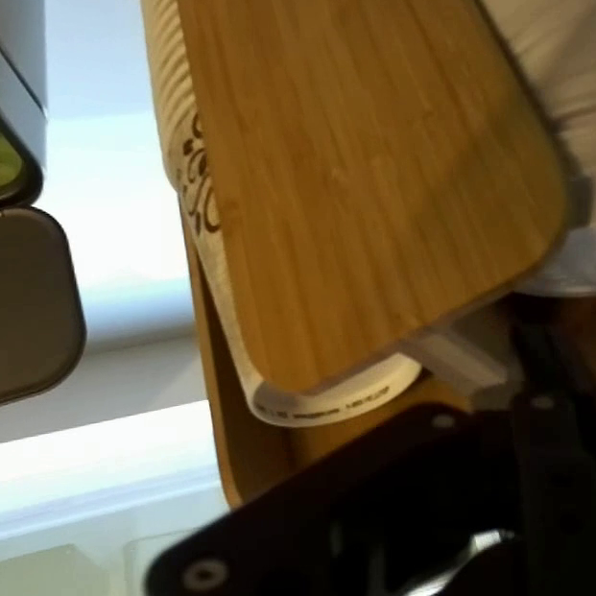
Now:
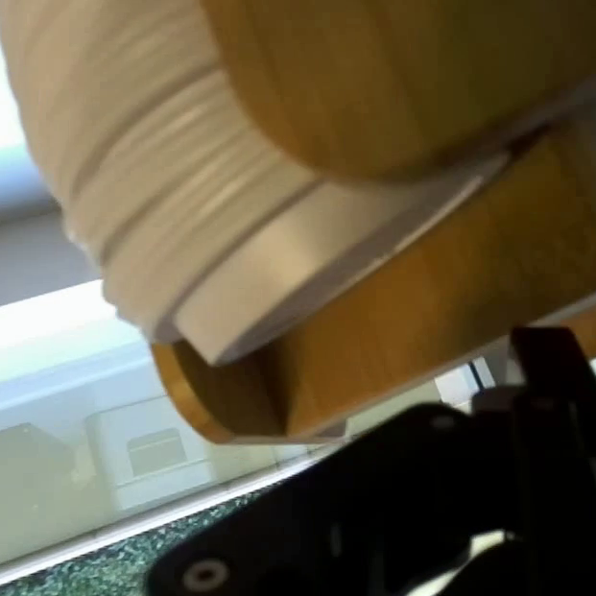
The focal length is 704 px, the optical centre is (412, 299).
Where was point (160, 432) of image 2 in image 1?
hidden
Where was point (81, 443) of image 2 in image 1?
[116, 571]
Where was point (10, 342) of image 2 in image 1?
[72, 462]
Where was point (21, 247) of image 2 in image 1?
[97, 377]
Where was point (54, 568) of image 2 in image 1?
out of view
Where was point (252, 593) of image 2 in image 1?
on the gripper
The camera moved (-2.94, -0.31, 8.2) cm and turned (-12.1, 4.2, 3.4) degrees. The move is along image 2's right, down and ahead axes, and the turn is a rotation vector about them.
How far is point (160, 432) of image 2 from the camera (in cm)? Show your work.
In image 1: hidden, so can't triangulate
Estimated depth: about 153.8 cm
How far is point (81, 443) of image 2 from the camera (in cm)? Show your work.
In image 1: (116, 571)
Lens distortion: small
With the camera's turn undone = (116, 571) rotated by (12.1, -4.2, -3.4) degrees = (85, 434)
Disparity in y = 434 - 443 = -9 px, too small to triangulate
Estimated depth: about 149.0 cm
